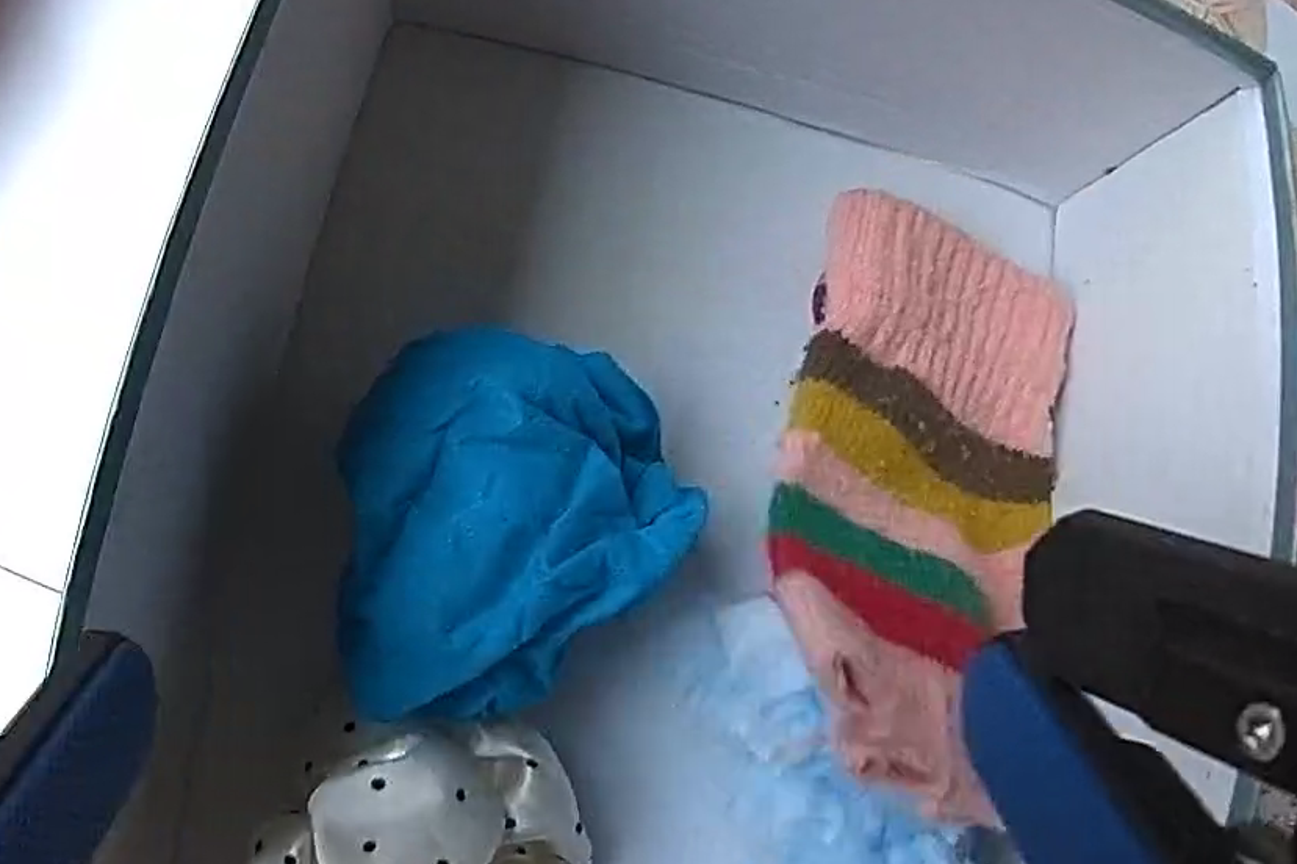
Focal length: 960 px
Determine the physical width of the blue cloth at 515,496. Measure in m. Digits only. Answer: 0.066
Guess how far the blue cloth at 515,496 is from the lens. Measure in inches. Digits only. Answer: 6.7
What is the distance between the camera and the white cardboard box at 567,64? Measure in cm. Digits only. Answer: 24.3
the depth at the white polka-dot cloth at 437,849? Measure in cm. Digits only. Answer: 15.4
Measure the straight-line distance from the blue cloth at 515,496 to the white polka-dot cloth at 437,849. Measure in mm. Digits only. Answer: 66
